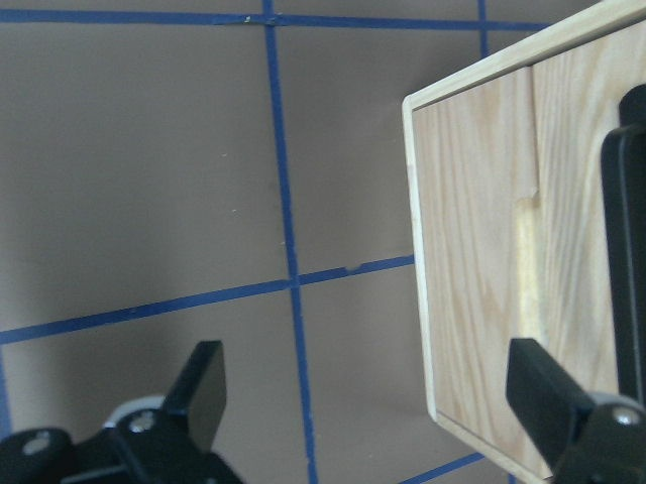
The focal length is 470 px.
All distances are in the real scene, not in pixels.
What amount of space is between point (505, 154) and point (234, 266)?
0.809ft

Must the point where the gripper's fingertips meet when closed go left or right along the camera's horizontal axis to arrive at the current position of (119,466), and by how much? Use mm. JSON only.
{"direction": "left", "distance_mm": 52}

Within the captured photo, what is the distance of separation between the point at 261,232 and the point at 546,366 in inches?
13.18

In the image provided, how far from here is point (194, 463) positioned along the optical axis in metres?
0.082

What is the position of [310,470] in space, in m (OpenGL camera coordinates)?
(-0.021, -0.226, -0.463)

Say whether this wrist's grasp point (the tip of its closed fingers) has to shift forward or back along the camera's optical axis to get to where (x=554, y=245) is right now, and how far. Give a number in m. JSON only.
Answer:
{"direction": "forward", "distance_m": 0.169}

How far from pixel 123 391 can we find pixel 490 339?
314 mm

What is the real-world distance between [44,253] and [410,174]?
336 millimetres

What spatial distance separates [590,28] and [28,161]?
0.404m

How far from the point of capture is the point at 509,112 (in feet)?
1.143

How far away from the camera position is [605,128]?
283 mm

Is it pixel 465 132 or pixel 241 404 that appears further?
pixel 241 404

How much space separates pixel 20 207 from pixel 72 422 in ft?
0.584

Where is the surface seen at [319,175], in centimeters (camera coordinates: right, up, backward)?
(-1.1, 6.2, -45.4)

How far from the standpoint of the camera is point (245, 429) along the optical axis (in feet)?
1.434

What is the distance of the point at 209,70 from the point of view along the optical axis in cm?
41.2

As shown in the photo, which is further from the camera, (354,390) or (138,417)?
(354,390)

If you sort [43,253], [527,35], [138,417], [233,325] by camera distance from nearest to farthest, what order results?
[138,417], [43,253], [233,325], [527,35]

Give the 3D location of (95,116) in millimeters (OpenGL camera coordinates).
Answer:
(-190, 100, -381)

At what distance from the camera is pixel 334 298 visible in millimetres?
465

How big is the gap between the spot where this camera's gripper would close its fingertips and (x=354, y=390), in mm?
339

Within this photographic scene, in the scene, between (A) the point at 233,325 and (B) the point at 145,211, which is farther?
(A) the point at 233,325

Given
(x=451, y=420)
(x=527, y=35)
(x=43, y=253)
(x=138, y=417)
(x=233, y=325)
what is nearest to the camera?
(x=138, y=417)

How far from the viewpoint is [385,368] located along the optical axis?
49.0 cm

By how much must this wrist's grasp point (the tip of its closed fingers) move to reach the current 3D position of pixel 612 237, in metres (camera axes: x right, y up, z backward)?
(0.138, 0.040, -0.091)

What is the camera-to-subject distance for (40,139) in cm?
36.7

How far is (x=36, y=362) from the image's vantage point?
37.1cm
